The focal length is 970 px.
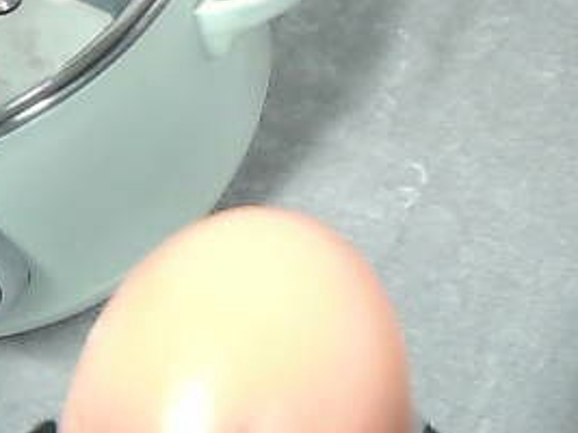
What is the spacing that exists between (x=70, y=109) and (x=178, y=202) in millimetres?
78

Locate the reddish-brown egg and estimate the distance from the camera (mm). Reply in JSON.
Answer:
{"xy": [237, 431], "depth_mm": 100}

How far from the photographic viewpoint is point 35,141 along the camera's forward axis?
28.7 cm

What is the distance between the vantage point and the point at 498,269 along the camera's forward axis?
1.281 ft

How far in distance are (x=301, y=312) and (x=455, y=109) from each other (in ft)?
1.093

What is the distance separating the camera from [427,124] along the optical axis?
16.82 inches

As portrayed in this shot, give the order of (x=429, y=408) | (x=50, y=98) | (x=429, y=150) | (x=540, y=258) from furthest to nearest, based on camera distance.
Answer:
1. (x=429, y=150)
2. (x=540, y=258)
3. (x=429, y=408)
4. (x=50, y=98)

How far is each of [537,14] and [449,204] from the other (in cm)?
10.7

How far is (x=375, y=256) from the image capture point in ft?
1.308

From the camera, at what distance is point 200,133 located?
1.129 ft

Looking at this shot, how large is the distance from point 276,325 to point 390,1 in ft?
1.233

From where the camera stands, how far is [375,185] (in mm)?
414

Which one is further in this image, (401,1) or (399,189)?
(401,1)

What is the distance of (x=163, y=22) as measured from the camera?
30.0cm

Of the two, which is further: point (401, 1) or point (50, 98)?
point (401, 1)

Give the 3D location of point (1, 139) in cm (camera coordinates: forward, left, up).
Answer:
(27.9, 8.3, 2.2)

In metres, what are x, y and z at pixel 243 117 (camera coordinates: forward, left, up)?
(0.373, 0.017, 0.038)

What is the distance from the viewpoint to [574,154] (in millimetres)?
414
